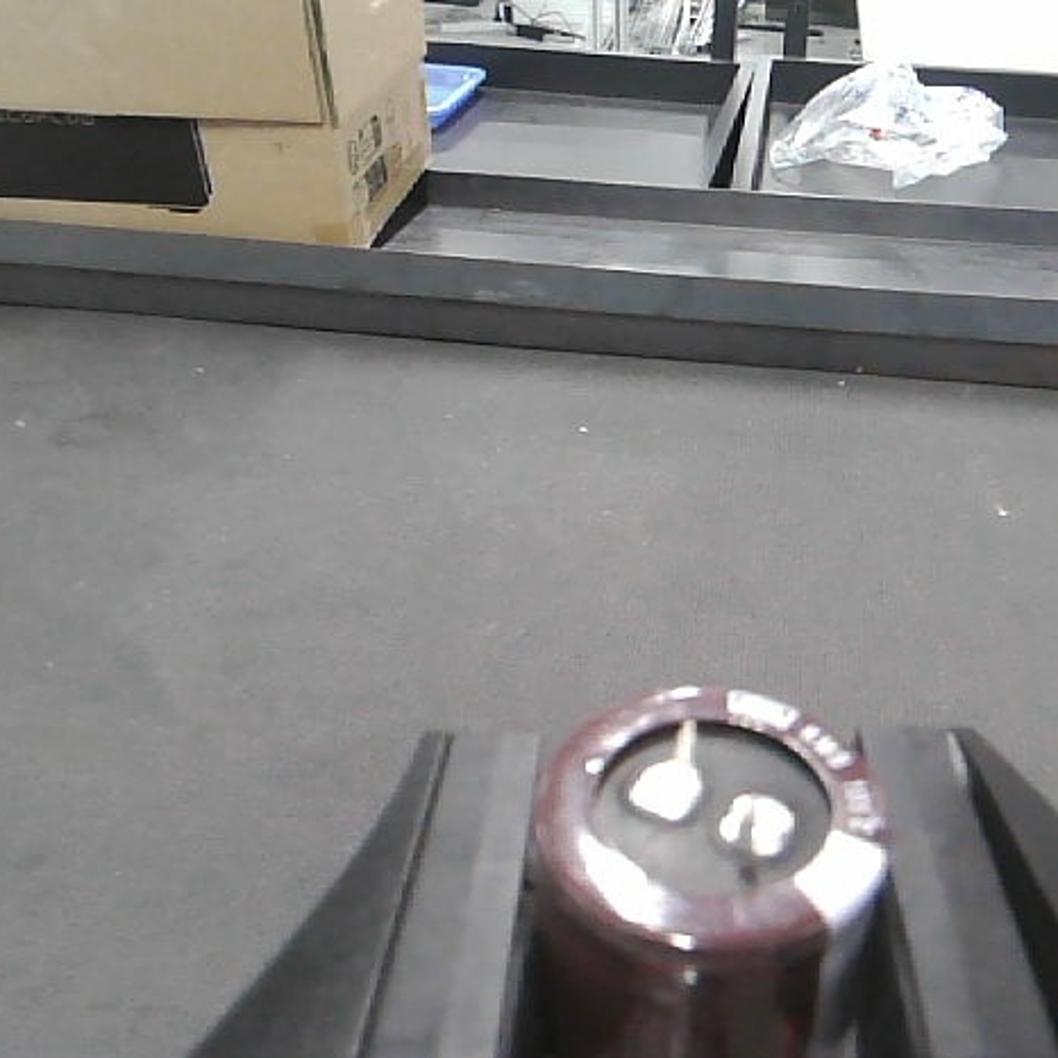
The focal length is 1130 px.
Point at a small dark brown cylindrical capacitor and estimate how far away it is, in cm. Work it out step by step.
Location: (709, 827)
Edges: (539, 888), (877, 888)
Span in the image = 877 - 539 = 338 px
Physical span ≈ 2.6 cm
Depth = focal length × physical span / span in the image = 1130 × 2.6 / 338 = 8.7 cm
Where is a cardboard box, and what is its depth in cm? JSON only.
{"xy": [255, 119], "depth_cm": 84.6}
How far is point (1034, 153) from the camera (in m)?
1.600
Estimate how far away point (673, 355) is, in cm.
91.1
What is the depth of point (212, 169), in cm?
88.1
